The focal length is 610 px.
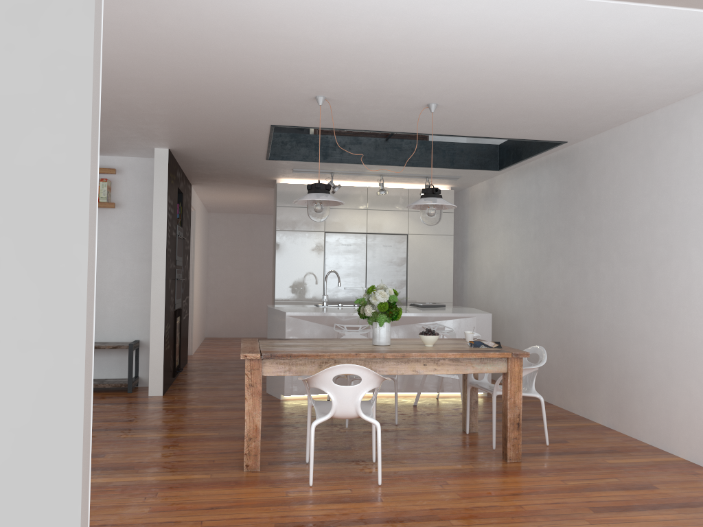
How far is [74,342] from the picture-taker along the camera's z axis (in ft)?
6.05

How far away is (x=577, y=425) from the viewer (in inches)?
202

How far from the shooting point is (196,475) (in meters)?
3.68

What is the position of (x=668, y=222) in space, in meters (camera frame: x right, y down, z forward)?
(2.29, -0.30, 4.41)

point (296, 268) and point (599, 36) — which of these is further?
point (296, 268)

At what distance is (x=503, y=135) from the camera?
5421 millimetres

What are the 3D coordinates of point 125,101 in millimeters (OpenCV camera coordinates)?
(-1695, -1212, 4563)

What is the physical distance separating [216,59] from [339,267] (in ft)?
15.1

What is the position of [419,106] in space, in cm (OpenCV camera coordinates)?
(51, -118, 457)

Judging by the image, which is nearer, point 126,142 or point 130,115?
point 130,115

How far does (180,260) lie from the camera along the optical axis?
7376 millimetres

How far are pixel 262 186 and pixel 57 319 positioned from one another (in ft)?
22.9

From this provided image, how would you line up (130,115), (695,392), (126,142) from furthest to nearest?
(126,142)
(130,115)
(695,392)

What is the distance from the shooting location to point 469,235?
837 centimetres

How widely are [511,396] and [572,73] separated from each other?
6.95 feet

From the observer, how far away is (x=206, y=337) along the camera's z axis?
12.2 metres

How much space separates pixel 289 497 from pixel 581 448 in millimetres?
2284

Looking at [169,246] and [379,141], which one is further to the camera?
[379,141]

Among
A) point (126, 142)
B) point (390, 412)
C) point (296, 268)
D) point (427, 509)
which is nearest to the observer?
point (427, 509)

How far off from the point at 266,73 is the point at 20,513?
2886mm

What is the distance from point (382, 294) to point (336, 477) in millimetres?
1271

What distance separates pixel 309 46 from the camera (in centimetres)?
342

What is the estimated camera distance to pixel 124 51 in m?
3.54
